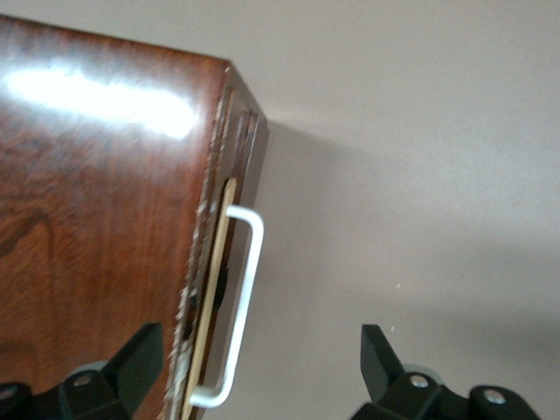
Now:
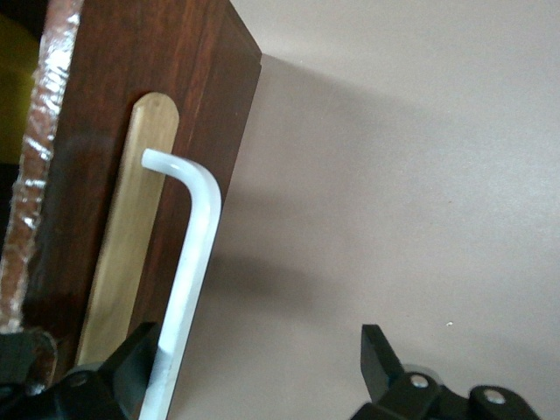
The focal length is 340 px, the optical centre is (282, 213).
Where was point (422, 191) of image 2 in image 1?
[376, 205]
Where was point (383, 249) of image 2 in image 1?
[355, 244]
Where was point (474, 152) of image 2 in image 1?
[406, 180]
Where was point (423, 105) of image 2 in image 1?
[373, 151]
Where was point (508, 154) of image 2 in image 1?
[425, 180]
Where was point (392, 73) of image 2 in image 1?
[353, 132]
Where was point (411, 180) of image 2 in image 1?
[369, 199]
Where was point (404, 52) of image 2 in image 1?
[360, 118]
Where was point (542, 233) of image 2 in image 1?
[447, 226]
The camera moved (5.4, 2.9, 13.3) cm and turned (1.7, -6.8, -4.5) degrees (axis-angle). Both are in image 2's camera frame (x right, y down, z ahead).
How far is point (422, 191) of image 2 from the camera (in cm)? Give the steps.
Match in image 1: (376, 205)
Lens distortion: small
Corrected for the turn = (376, 205) rotated by (-1.7, 6.8, 4.5) degrees = (421, 224)
Parallax in y = 224 - 191 = 33 px
Pixels from centre = 224 - 213 = 11 px
Depth = (focal length * move down - pixels from centre * move ahead) / parallax = (340 * 2.9 - 11 * 13.3) / 33 = (986 - 146.3) / 33 = 839.7 / 33 = 25.4 cm
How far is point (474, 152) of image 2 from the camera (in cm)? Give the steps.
Match in image 1: (406, 180)
Lens distortion: small
Corrected for the turn = (406, 180) rotated by (-1.7, 6.8, 4.5) degrees = (456, 201)
Parallax in y = 201 - 152 = 49 px
Pixels from centre = 201 - 213 = -12 px
Depth = (focal length * move down - pixels from centre * move ahead) / parallax = (340 * 2.9 - (-12) * 13.3) / 49 = (986 - (-159.6)) / 49 = 1145.6 / 49 = 23.4 cm
